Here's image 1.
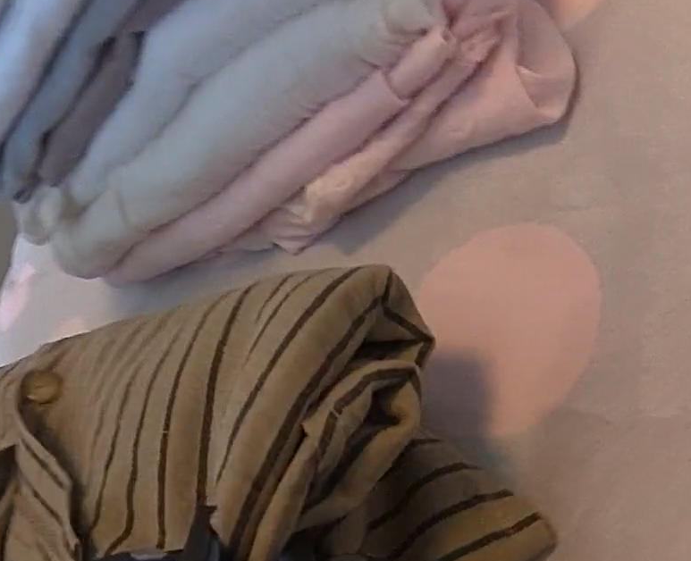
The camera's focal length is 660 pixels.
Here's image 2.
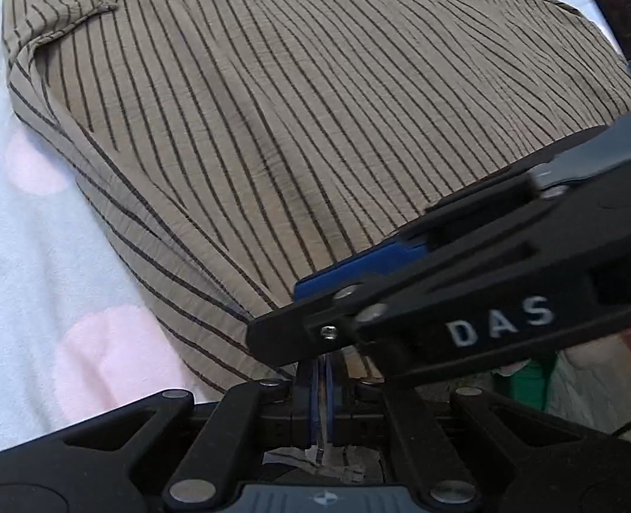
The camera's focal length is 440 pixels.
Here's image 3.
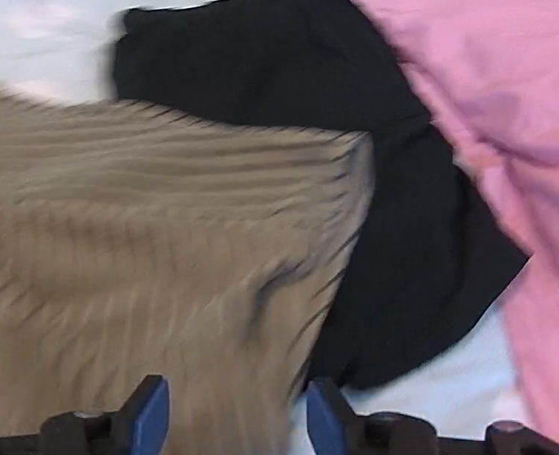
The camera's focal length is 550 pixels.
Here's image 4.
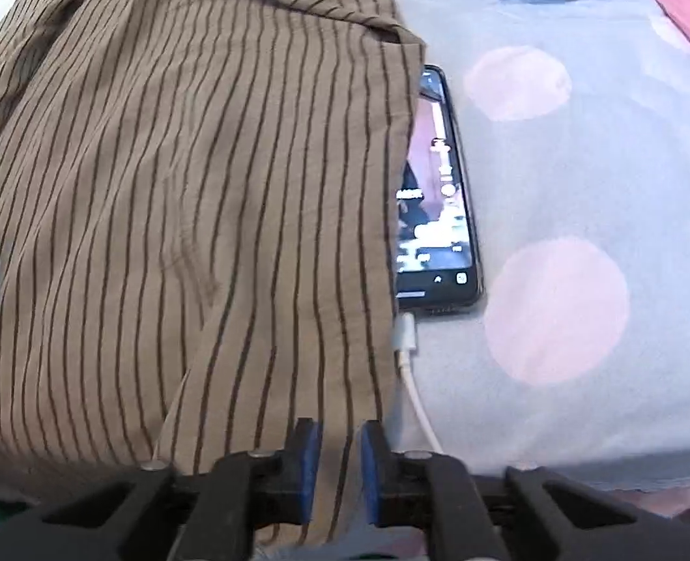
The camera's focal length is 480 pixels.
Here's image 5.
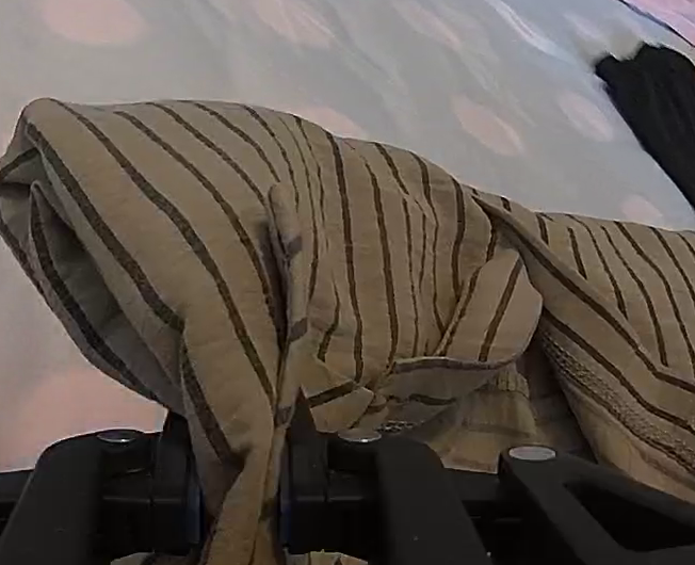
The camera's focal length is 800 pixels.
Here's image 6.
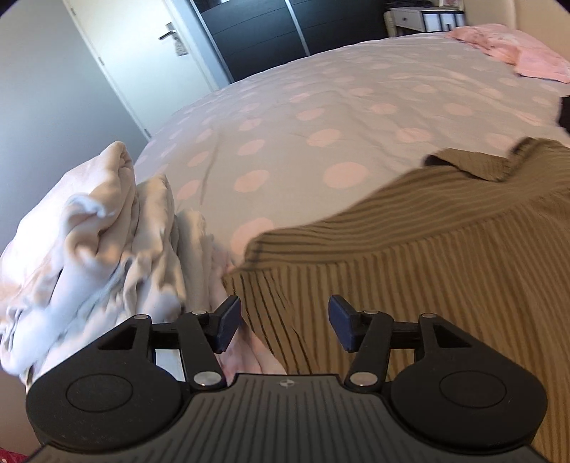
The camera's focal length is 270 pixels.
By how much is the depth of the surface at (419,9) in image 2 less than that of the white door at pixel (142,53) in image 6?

124.4 centimeters.

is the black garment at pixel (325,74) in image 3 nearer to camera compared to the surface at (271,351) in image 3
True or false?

False.

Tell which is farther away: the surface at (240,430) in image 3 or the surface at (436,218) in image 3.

The surface at (436,218) in image 3.

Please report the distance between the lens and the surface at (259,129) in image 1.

About 24.9 centimeters.

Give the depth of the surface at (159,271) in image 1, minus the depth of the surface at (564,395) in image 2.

-41.8 centimeters.

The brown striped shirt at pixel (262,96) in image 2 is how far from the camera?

About 26.2 centimeters.

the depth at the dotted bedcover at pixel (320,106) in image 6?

About 63.7 centimeters.

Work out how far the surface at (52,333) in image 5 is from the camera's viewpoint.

About 33.2 centimeters.

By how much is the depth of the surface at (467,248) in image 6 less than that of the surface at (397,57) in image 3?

18.0 centimeters.

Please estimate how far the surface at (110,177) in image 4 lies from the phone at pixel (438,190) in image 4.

About 17.9 centimeters.

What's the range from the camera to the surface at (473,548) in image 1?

About 14.9 centimeters.

